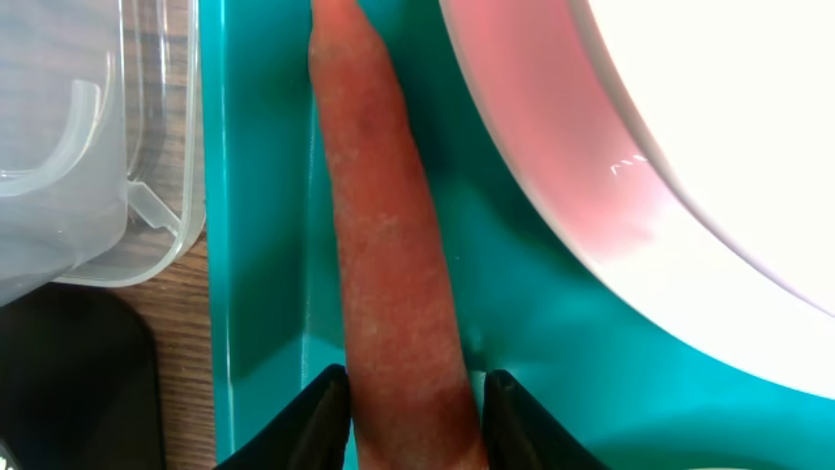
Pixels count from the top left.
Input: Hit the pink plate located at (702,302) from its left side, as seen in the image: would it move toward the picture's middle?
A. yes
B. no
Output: B
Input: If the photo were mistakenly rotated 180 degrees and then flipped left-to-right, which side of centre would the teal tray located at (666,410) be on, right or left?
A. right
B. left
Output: A
